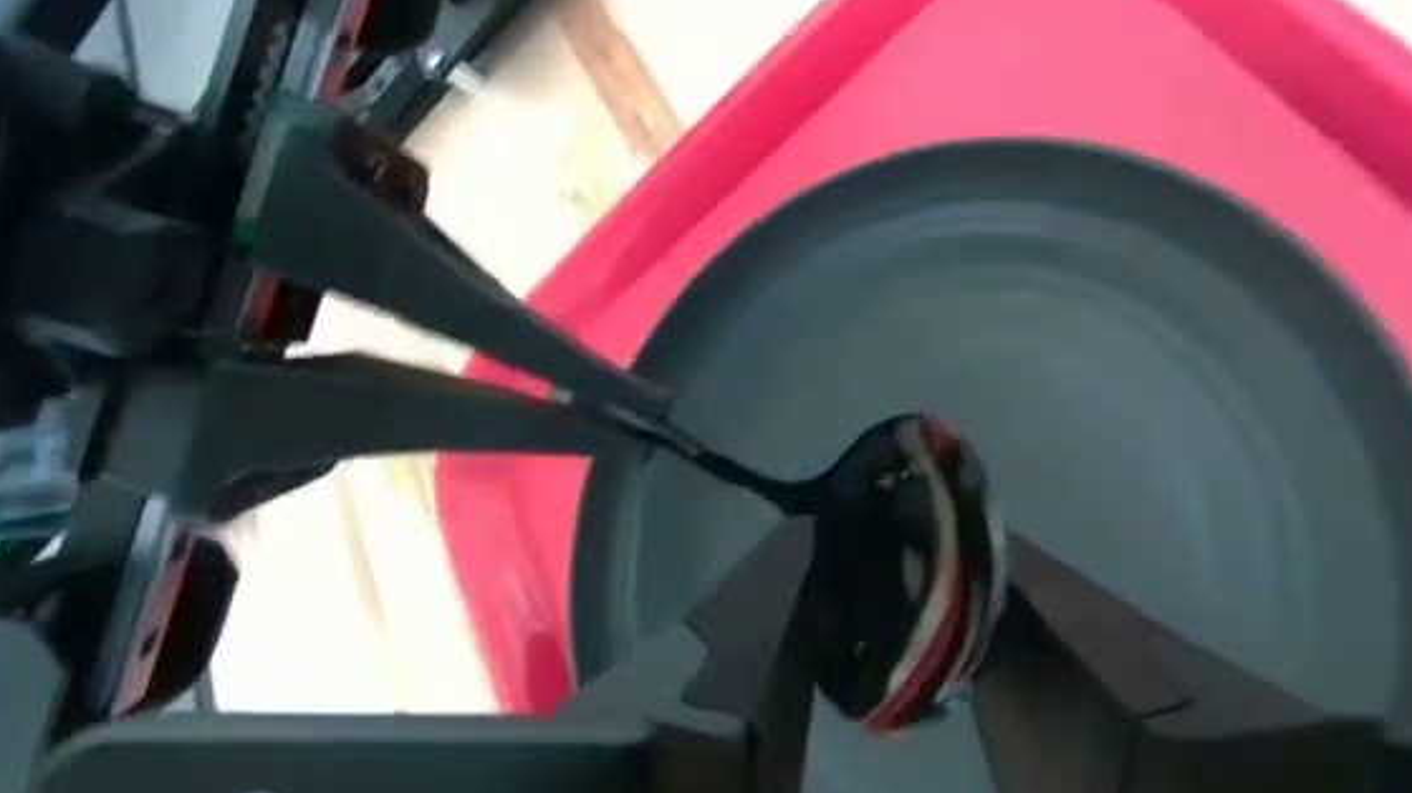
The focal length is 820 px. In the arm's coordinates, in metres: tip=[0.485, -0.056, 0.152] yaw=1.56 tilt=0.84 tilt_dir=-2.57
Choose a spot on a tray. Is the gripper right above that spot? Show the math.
Tray: pixel (1178, 56)
Spot straight below the gripper: (884, 554)
Gap right in the image ~ 0.039 m
Gap up in the image ~ 0.161 m
Image right, in the arm's axes = (cos(yaw), sin(yaw)) = (cos(1.56), sin(1.56)) = (0.011, 1.000)
Image up, in the arm's axes = (-sin(yaw), cos(yaw)) = (-1.000, 0.011)
Move = gap right * image right + gap up * image up = 0.039 * (0.011, 1.000) + 0.161 * (-1.000, 0.011) = (-0.161, 0.041) m
Target = tip + move = (0.485, -0.056) + (-0.161, 0.041) = (0.324, -0.015) m
Distance to move = sqrt((-0.161)**2 + 0.041**2) = 0.166 m
Lined up (within 0.02 m)? 0.166 >= 0.02, so no
